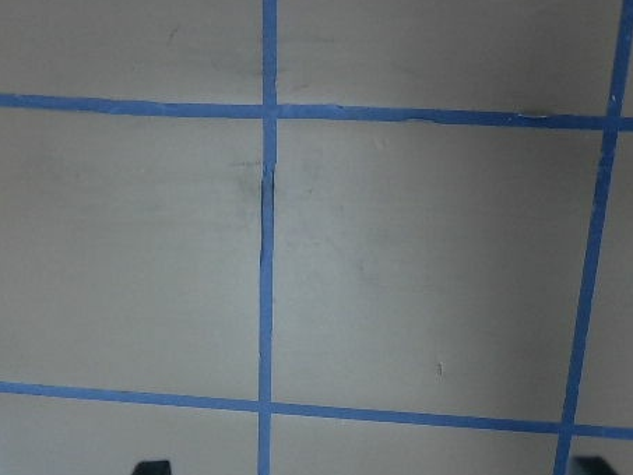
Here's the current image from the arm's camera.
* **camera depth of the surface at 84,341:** 523 mm.
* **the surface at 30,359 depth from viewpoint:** 531 mm.
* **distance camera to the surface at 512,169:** 463 mm.
